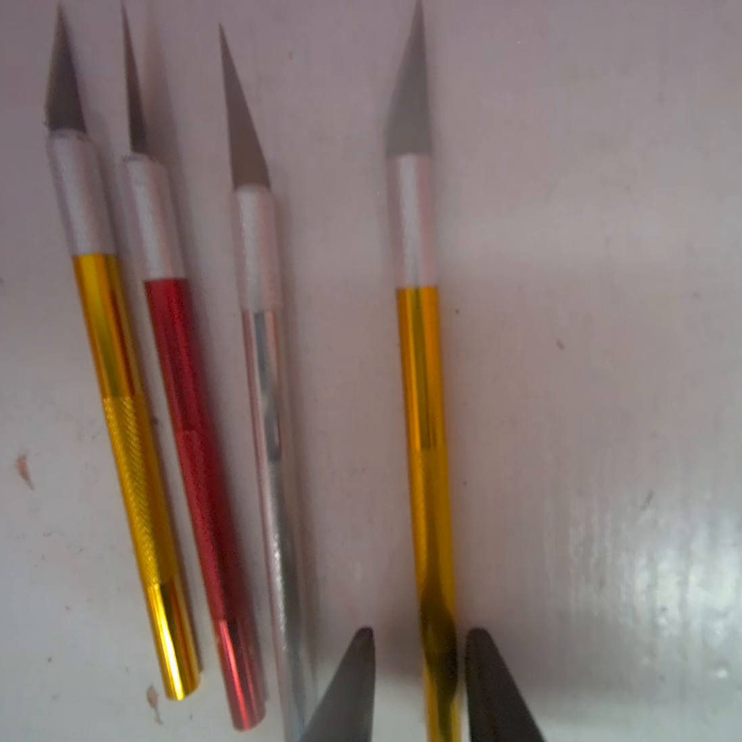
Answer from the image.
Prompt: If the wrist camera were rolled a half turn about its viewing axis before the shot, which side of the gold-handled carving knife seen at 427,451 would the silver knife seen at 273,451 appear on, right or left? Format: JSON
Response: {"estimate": "right"}

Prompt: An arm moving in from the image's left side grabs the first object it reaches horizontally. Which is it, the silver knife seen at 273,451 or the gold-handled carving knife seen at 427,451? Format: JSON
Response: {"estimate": "the silver knife"}

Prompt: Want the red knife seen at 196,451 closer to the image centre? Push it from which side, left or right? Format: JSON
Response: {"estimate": "left"}

